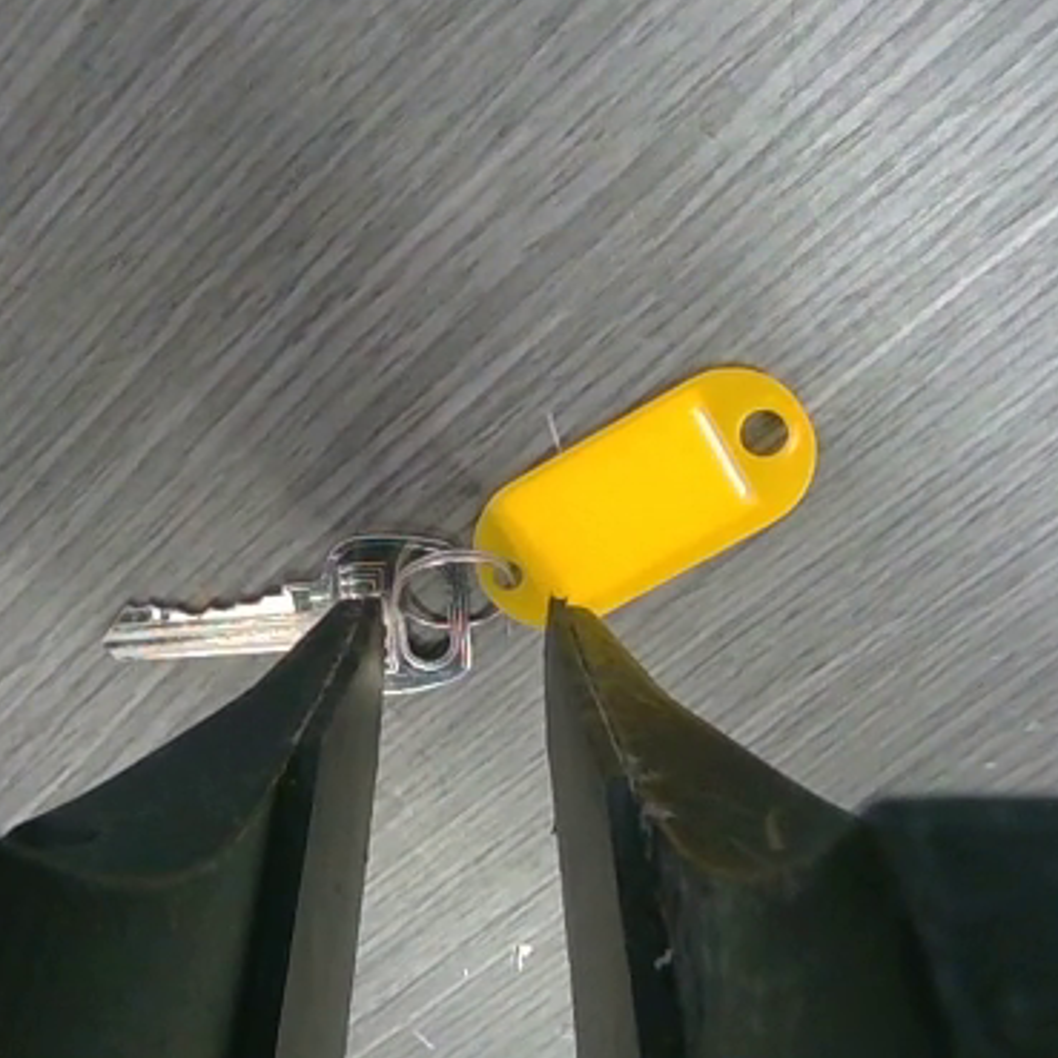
Sorting the image centre and the silver key near (x=268, y=623) by x descending, which comes first, the object or the centre? the centre
Sweeping a ruler's edge bottom-to-top across the picture, which object does it meet first, the silver key near (x=268, y=623) or the yellow tag near (x=712, y=460)? the silver key
Someone faces the lens and wants the yellow tag near (x=712, y=460). Starting from the silver key near (x=268, y=623), which way should they reach, their left or right? left
To slide the yellow tag near (x=712, y=460) toward the centre of the photo, which side of it should you push on, right or left? right
